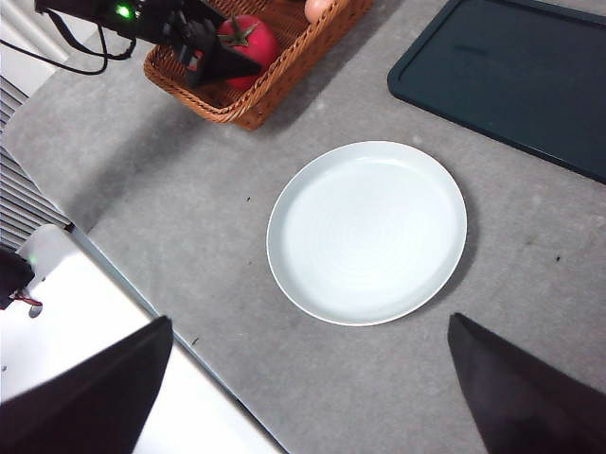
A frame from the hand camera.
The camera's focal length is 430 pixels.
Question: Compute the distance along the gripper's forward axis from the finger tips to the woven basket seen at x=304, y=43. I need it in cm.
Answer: 39.0 centimeters

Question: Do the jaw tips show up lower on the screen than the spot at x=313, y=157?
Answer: yep

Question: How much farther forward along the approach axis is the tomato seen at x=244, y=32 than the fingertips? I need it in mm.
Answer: 407 millimeters

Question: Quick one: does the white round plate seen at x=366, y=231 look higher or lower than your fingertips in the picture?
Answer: higher

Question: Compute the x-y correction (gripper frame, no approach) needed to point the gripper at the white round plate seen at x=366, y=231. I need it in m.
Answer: right 0.053 meters, down 0.079 meters

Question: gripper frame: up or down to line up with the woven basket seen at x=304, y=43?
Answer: up

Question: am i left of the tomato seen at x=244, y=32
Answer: nope

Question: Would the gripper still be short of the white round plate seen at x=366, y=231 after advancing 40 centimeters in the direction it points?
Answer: nope

